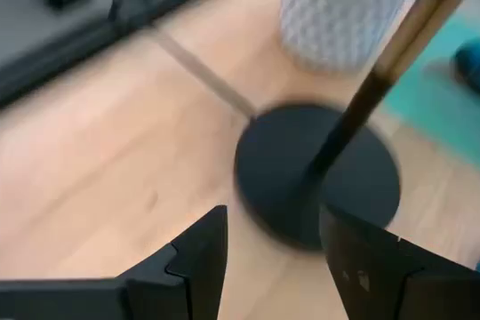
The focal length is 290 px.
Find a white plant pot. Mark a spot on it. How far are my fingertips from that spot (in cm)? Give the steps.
Where the fingertips would meet: at (271, 213), depth ≈ 11.0 cm
White plant pot: at (332, 29), depth ≈ 30.0 cm
Ahead = object depth - fingertip depth = 30.0 - 11.0 = 19.0 cm
Right of the fingertips ≈ 8.2 cm
Down from the fingertips ≈ -15.9 cm
Distance = sqrt(ahead^2 + right^2 + down^2) = sqrt(19.0^2 + 8.2^2 + (-15.9)^2) = 26.1 cm
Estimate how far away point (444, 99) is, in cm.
33.7
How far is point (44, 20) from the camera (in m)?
0.31
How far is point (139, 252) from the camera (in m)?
0.23
